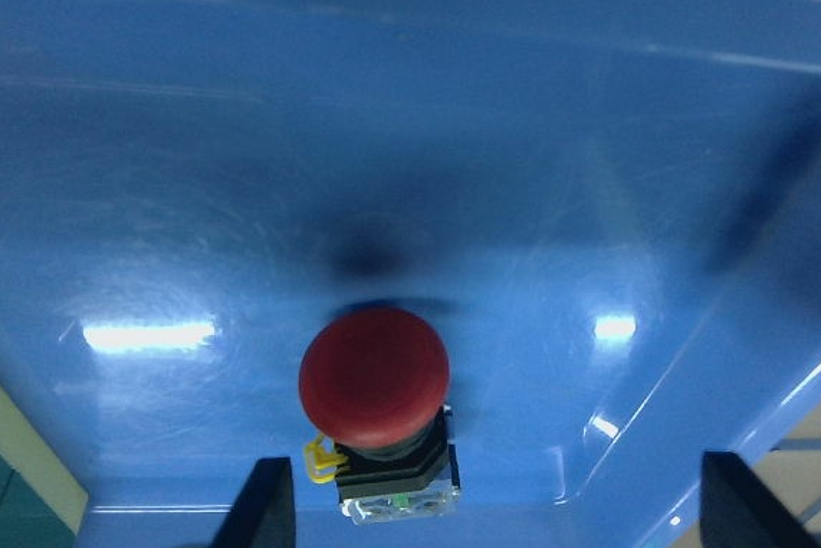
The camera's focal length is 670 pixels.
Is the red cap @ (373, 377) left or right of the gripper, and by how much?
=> 2.8 cm left.
